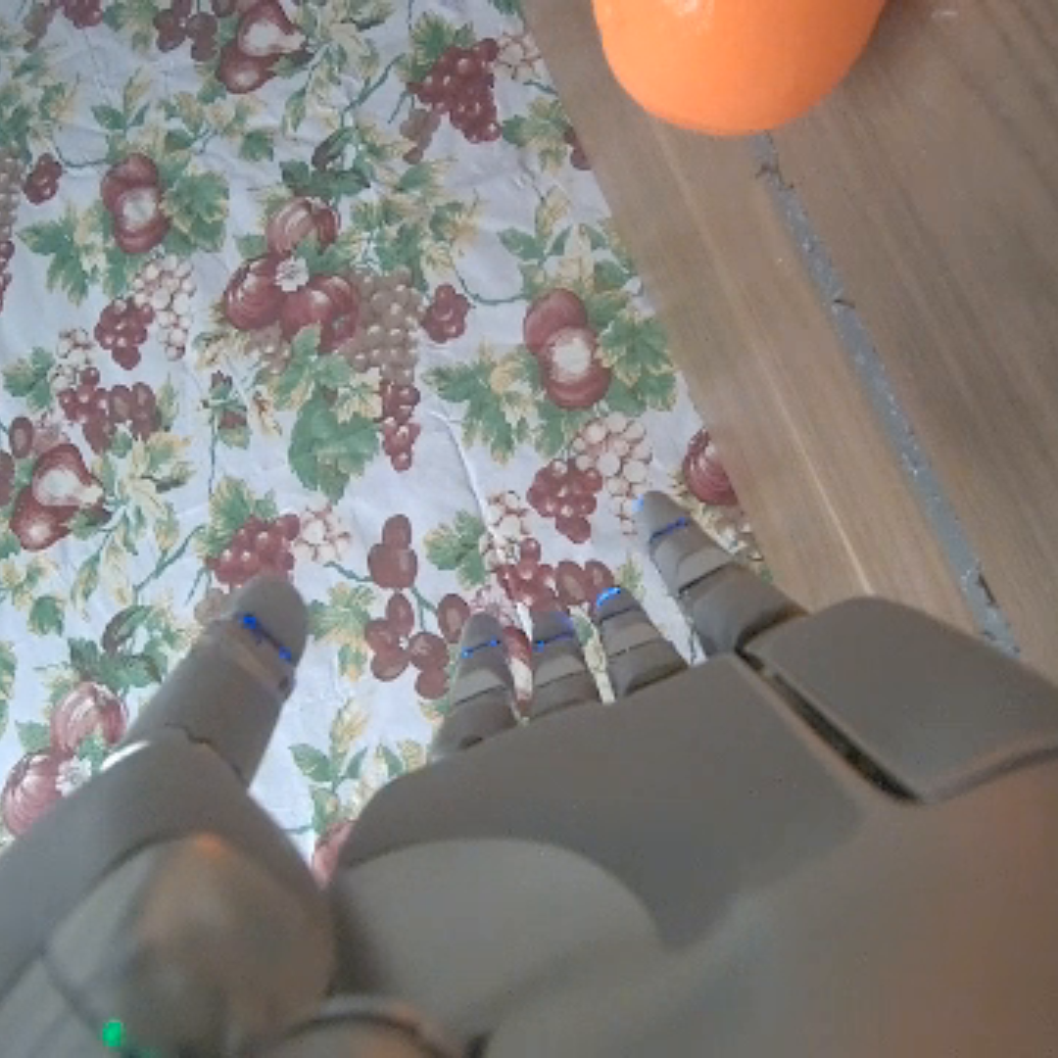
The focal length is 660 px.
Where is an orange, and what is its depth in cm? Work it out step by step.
Position in the image: (730, 63)
Edge pixels: (612, 67), (847, 67)
Size in pixels = 847 - 612 = 235 px
Physical size: about 5.8 cm
Depth = focal length * physical size / size in pixels = 660 * 5.8 / 235 = 16.3 cm
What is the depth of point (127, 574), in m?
0.553
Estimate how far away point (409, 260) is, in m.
0.565
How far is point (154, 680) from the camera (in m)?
0.536
